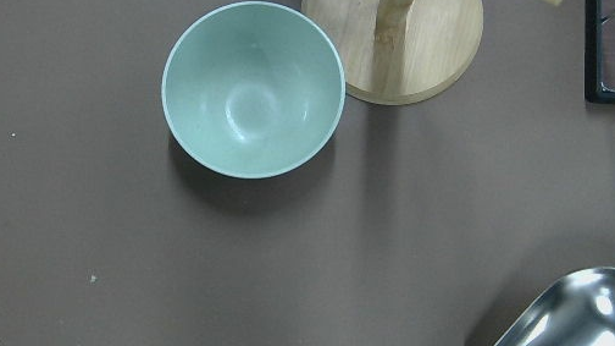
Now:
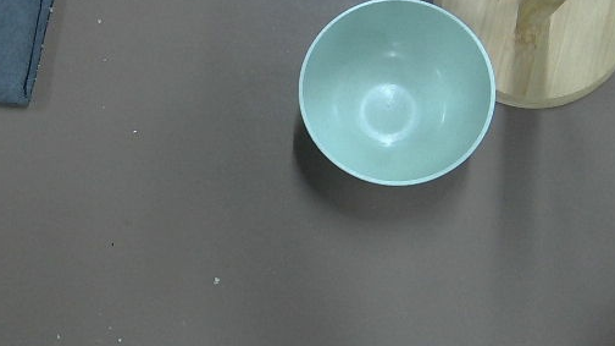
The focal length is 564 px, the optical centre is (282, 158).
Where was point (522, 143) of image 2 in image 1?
[383, 138]
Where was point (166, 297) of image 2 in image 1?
[43, 297]
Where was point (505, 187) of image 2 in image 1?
[368, 179]
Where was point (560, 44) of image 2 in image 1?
[415, 44]
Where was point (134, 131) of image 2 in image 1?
[13, 134]
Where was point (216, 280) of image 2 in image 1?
[93, 278]
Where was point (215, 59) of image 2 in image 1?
[93, 63]
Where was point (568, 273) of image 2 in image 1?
[425, 258]
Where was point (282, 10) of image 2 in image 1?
[158, 15]
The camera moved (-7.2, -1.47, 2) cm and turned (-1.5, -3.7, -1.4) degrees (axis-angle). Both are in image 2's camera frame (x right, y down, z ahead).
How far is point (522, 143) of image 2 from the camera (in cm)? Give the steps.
Same point in image 1: (383, 138)
Lens distortion: small
Corrected for the turn = (383, 138) rotated by (1.5, 3.7, 1.4) degrees = (422, 126)
Disparity in x = 422 - 522 = -100 px
Pixels from centre = 422 - 282 = 140 px
Depth = (focal length * move right - pixels from centre * move ahead) / disparity = (564 * (-7.2) - 140 * 2) / (-100) = (-4060.8 - 280) / (-100) = -4340.8 / (-100) = 43.4 cm
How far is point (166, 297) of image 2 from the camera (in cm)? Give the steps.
Same point in image 1: (43, 297)
Lens distortion: small
Corrected for the turn = (43, 297) rotated by (1.5, 3.7, 1.4) degrees = (83, 273)
Disparity in x = 83 - 166 = -83 px
Pixels from centre = 83 - 282 = -199 px
Depth = (focal length * move right - pixels from centre * move ahead) / disparity = (564 * (-7.2) - (-199) * 2) / (-83) = (-4060.8 - (-398)) / (-83) = -3662.8 / (-83) = 44.1 cm
